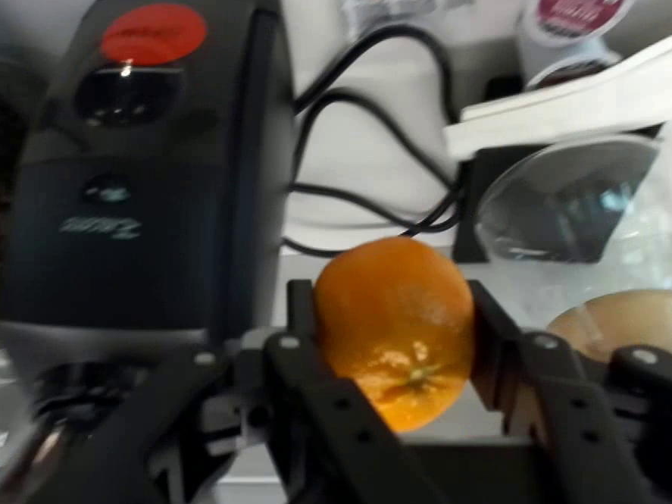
Which is the more faraway one, the clementine or the point at (0,101)?
Between the clementine and the point at (0,101), the more distant from the lens is the point at (0,101).
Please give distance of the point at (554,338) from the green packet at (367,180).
This photo doesn't show any green packet.
In terms of distance from the camera, does the point at (606,151) exceed the point at (270,238)? Yes or no?
Yes.
